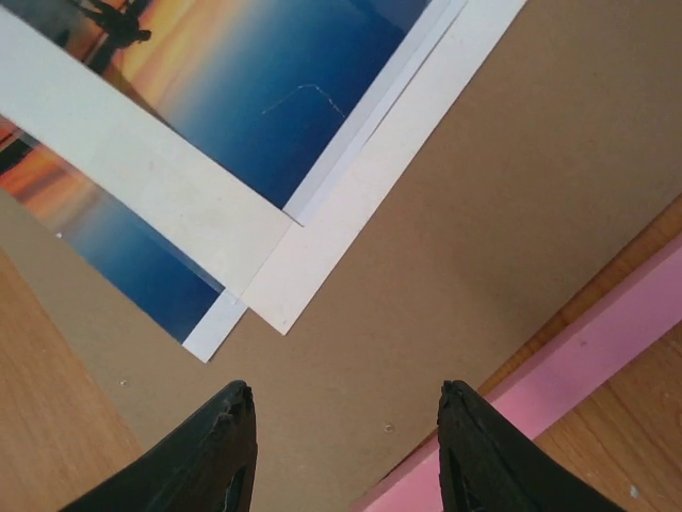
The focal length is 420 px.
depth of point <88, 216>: 25 cm
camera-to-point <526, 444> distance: 6 cm
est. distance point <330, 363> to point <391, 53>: 16 cm
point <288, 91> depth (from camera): 23 cm
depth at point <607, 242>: 18 cm
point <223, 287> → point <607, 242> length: 19 cm
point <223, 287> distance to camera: 22 cm
